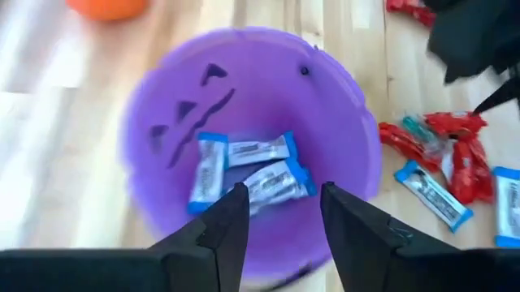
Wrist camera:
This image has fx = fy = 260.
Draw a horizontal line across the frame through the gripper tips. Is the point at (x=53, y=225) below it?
yes
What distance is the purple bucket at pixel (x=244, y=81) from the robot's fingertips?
171mm
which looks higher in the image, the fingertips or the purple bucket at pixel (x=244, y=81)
the purple bucket at pixel (x=244, y=81)
